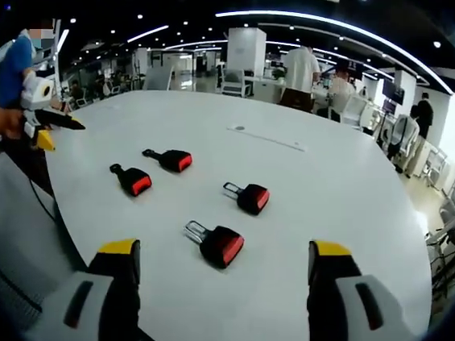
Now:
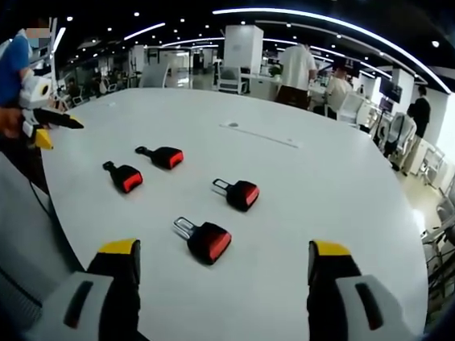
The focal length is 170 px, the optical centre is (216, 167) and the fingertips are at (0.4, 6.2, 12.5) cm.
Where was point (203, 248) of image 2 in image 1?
[216, 252]
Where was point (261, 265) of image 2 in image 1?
[273, 269]
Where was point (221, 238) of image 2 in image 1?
[234, 242]
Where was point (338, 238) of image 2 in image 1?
[341, 239]
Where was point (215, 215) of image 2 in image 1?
[226, 219]
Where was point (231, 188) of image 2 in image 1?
[241, 191]
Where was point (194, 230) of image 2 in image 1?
[206, 234]
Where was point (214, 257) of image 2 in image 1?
[227, 261]
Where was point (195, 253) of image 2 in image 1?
[207, 257]
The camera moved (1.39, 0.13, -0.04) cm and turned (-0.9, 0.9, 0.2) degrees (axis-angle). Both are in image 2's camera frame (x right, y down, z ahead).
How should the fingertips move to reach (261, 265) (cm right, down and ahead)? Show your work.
In image 1: (273, 269)
Lens distortion: too large to triangulate
Depth by eye ≈ 20.3 cm
Right of the camera ≈ 6.2 cm
Down from the camera ≈ 13.6 cm
From the fingertips = (right, down, depth) − fingertips = (6.2, 13.6, 20.3) − (0.4, 6.2, 12.5) = (5.8, 7.4, 7.8) cm
Would the fingertips close on that exact spot? no
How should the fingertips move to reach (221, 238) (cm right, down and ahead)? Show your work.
In image 1: (234, 242)
Lens distortion: too large to triangulate
Depth by eye ≈ 21.2 cm
Right of the camera ≈ 0.7 cm
Down from the camera ≈ 9.4 cm
From the fingertips = (right, down, depth) − fingertips = (0.7, 9.4, 21.2) − (0.4, 6.2, 12.5) = (0.3, 3.2, 8.7) cm
Would the fingertips close on that exact spot? no
